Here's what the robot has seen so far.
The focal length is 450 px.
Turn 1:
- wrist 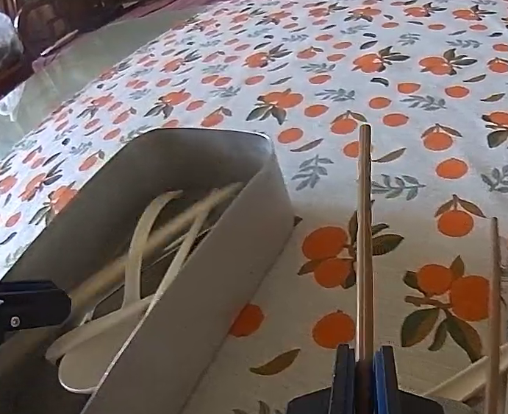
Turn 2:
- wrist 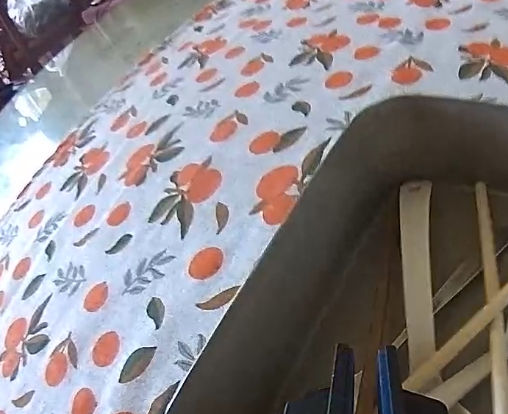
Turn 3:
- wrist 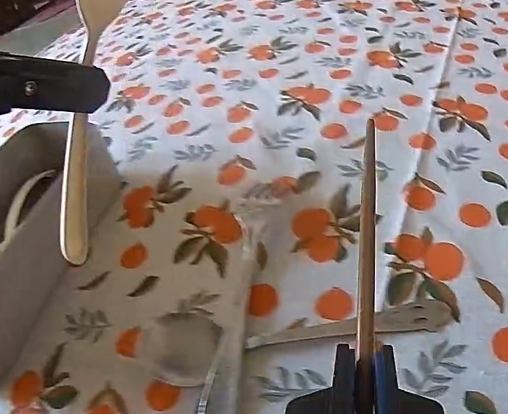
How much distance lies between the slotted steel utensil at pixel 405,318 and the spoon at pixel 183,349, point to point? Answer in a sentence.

The distance of the slotted steel utensil at pixel 405,318 from the spoon at pixel 183,349 is about 12.1 cm.

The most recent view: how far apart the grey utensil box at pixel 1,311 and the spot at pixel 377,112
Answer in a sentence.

Going straight from the grey utensil box at pixel 1,311 to the spot at pixel 377,112 covers 31.7 cm.

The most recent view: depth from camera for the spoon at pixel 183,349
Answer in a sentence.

The distance between the lens and the spoon at pixel 183,349 is 23.9 cm.

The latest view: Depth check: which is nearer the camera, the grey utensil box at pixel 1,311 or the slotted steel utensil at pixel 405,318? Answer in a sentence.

When the grey utensil box at pixel 1,311 and the slotted steel utensil at pixel 405,318 are compared by distance to the camera, the closer is the slotted steel utensil.

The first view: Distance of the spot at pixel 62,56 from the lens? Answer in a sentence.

The image puts the spot at pixel 62,56 at a depth of 93.1 cm.

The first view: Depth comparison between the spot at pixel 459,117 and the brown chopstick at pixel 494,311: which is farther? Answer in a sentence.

Between the spot at pixel 459,117 and the brown chopstick at pixel 494,311, the more distant from the lens is the spot at pixel 459,117.

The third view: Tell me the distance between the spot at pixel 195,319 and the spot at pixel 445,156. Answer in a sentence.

Measured in 3D, the distance from the spot at pixel 195,319 to the spot at pixel 445,156 is 20.5 cm.

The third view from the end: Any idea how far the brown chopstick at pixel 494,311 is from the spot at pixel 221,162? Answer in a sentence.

The estimated distance from the spot at pixel 221,162 to the brown chopstick at pixel 494,311 is 18.8 cm.

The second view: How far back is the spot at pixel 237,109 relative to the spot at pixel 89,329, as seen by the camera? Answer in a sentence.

The spot at pixel 237,109 is farther from the camera than the spot at pixel 89,329 by 8.6 cm.

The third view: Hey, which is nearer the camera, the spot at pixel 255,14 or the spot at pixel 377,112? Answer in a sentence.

Checking the spot at pixel 255,14 against the spot at pixel 377,112, the one with less depth is the spot at pixel 377,112.

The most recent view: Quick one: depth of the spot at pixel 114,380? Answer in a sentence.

Measured from the camera, the spot at pixel 114,380 is 23.4 cm away.

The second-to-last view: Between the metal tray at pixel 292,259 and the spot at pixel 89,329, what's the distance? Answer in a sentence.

The 3D distance between the metal tray at pixel 292,259 and the spot at pixel 89,329 comes to 15.1 cm.

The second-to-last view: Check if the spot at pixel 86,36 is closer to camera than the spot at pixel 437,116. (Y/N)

N

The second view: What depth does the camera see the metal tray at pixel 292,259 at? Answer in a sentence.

The camera is separated from the metal tray at pixel 292,259 by 17.0 cm.

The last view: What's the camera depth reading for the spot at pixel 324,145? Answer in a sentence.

Relative to the camera, the spot at pixel 324,145 sits at a depth of 34.0 cm.

